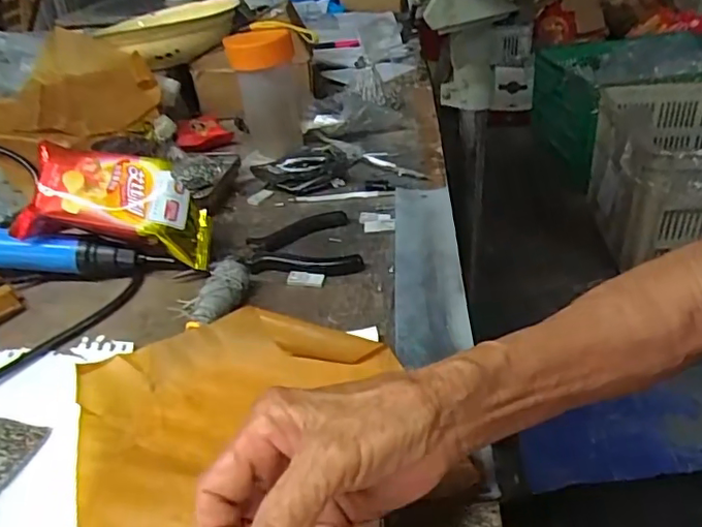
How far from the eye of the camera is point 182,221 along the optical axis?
0.487 m

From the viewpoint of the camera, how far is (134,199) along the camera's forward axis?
0.480m

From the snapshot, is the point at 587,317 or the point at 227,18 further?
the point at 227,18

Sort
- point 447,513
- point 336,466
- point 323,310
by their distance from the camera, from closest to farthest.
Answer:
point 336,466, point 447,513, point 323,310

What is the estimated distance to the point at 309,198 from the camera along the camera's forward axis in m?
0.608

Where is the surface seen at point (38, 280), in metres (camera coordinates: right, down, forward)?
(-0.275, 0.015, 0.513)

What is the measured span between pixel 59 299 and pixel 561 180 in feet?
5.524

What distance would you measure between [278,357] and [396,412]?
0.573 ft

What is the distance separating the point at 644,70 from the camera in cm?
198.9

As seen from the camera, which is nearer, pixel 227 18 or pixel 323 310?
pixel 323 310

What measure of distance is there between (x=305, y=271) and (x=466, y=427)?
25.3cm

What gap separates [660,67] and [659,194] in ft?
2.727

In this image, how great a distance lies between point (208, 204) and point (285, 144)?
162mm

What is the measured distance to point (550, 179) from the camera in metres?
1.870

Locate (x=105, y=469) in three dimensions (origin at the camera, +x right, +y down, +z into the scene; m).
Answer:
(-0.137, 0.115, 0.329)

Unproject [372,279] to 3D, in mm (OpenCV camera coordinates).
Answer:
(17, 13, 473)

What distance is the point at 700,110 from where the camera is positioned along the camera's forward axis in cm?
177.7

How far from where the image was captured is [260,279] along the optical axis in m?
0.487

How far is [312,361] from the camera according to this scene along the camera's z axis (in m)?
0.388

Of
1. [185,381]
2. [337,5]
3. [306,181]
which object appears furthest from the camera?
[337,5]

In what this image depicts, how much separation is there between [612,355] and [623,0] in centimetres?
267.8

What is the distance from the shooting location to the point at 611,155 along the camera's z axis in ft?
5.882

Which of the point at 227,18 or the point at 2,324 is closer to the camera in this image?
the point at 2,324
